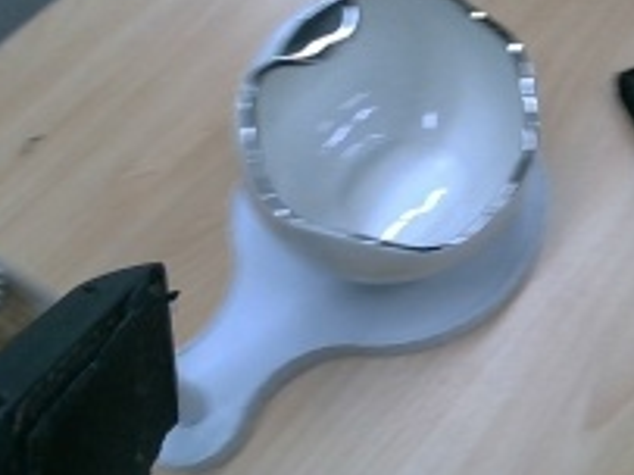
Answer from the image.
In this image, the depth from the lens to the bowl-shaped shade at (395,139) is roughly 36.5 cm.
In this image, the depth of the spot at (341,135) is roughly 34.2 cm.
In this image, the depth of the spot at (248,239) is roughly 37.0 cm.
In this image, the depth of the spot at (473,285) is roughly 32.4 cm.
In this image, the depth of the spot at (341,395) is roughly 32.7 cm.
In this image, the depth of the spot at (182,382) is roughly 32.4 cm.
